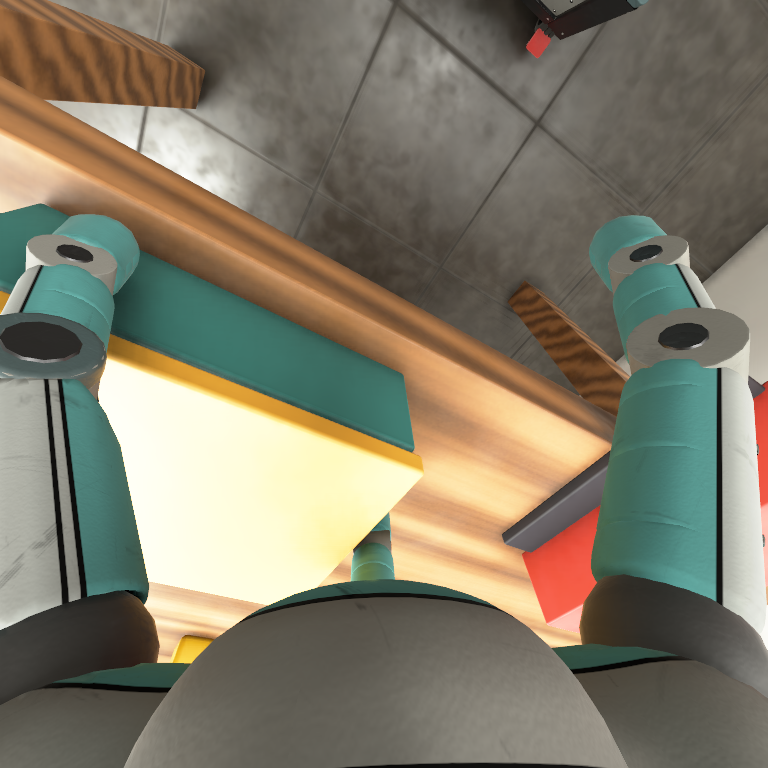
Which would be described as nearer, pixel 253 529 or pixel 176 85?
pixel 253 529

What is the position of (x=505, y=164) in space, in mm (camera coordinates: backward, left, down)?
(-816, -270, -488)

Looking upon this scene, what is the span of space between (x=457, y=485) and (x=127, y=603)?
9.43 inches

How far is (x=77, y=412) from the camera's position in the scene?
0.070 metres

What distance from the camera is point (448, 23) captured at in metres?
0.679

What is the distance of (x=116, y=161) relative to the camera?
0.170 meters

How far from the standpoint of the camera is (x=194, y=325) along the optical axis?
146 millimetres

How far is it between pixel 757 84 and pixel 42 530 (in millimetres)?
1247

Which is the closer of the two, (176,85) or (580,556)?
(580,556)

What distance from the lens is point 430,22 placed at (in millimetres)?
677

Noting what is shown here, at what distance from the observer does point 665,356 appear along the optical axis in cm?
8.1

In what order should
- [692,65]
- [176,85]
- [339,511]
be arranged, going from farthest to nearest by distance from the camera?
1. [692,65]
2. [176,85]
3. [339,511]

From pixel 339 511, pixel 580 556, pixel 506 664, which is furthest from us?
pixel 580 556

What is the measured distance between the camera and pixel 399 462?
0.493ft

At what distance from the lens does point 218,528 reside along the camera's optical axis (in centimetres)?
16.9

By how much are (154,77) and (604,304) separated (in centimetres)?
109.9

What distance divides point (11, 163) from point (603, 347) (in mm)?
1259

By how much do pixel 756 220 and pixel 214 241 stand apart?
1.293 m

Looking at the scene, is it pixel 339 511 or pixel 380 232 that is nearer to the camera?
pixel 339 511

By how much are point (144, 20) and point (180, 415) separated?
92.2 centimetres

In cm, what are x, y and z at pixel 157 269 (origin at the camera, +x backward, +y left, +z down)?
(-16.0, 9.9, -5.0)

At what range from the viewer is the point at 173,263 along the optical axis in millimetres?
170

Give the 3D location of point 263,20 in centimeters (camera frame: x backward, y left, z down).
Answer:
(-66.6, 21.9, -65.9)
